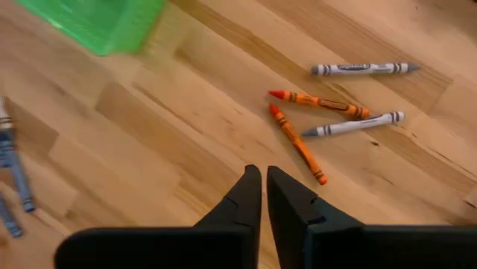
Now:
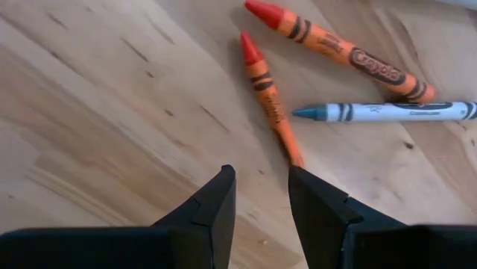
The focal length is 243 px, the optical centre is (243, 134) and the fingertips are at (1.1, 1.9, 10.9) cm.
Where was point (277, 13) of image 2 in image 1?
[281, 92]
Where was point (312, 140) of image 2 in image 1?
[317, 149]
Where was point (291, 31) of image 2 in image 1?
[288, 98]
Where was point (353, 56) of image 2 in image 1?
[319, 102]
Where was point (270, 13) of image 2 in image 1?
[278, 93]
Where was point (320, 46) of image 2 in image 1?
[303, 101]
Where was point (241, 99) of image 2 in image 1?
[275, 133]
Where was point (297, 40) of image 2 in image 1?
[293, 101]
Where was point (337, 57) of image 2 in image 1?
[312, 104]
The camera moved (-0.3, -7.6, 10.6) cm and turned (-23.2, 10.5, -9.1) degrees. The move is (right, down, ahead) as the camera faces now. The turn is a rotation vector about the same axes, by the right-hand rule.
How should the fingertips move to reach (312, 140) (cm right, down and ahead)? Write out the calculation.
Same point in image 1: (317, 149)
Lens distortion: small
Without the rotation = (317, 149) rotated by (23.2, -10.5, 9.1) degrees = (277, 57)
Shift in y = 57 - 140 = -83 px
Pixels from centre = 57 - 134 = -77 px
Depth = (focal length * move down - pixels from centre * move ahead) / shift = (243 * (-7.6) - (-77) * 10.6) / (-83) = (-1846.8 - (-816.2)) / (-83) = -1030.6 / (-83) = 12.4 cm
Right of the camera = (x - centre x) * depth / focal length = (312 - 243) * 12.4 / 243 = 3.5 cm
Down from the camera = (y - centre y) * depth / focal length = (140 - 134) * 12.4 / 243 = 0.3 cm
Offset = (right, down, depth) - fingertips = (3.5, 0.3, 12.4) - (1.1, 1.9, 10.9) = (2.4, -1.6, 1.5) cm
Between the fingers? no
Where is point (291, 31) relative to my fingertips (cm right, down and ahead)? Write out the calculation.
Same point in image 1: (288, 98)
Lens distortion: small
Without the rotation = (288, 98) rotated by (23.2, -10.5, 9.1) degrees = (260, -8)
Shift in y = -8 - 31 = -39 px
Pixels from centre = -8 - 134 = -142 px
Depth = (focal length * move down - pixels from centre * move ahead) / shift = (243 * (-7.6) - (-142) * 10.6) / (-39) = (-1846.8 - (-1505.2)) / (-39) = -341.6 / (-39) = 8.8 cm
Right of the camera = (x - centre x) * depth / focal length = (291 - 243) * 8.8 / 243 = 1.7 cm
Down from the camera = (y - centre y) * depth / focal length = (31 - 134) * 8.8 / 243 = -3.7 cm
Offset = (right, down, depth) - fingertips = (1.7, -3.7, 8.8) - (1.1, 1.9, 10.9) = (0.6, -5.6, -2.1) cm
Between the fingers? no
